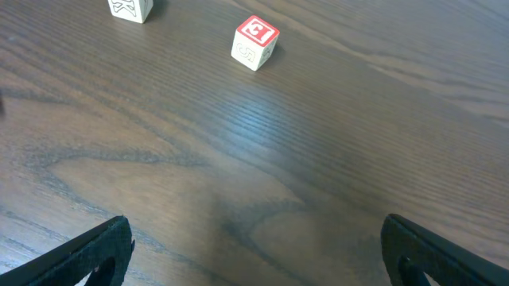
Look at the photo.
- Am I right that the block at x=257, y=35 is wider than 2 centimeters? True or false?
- true
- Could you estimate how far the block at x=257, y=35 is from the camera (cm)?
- 22.1 centimeters
